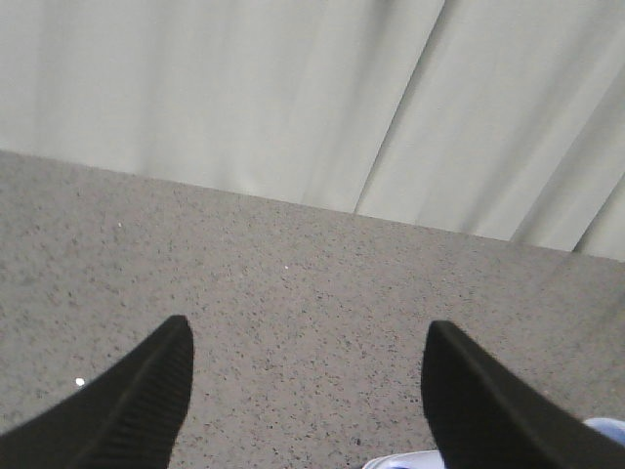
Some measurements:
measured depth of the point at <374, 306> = 47 centimeters
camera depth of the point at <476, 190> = 66 centimeters
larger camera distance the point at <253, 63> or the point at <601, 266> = the point at <601, 266>
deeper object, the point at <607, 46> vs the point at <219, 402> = the point at <607, 46>
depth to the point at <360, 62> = 50 centimeters
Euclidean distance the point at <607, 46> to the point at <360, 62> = 29 centimeters
